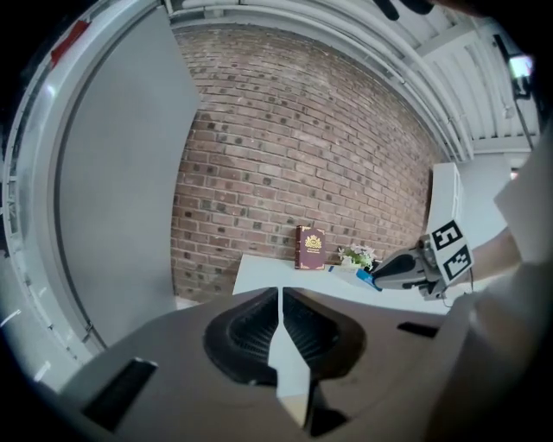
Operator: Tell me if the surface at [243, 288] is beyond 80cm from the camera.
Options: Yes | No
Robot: No
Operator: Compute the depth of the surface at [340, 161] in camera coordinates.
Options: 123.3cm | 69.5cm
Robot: 69.5cm
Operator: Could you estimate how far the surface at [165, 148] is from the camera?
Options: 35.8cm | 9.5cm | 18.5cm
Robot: 35.8cm
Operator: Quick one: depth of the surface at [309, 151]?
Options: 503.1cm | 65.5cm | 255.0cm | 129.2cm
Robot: 65.5cm
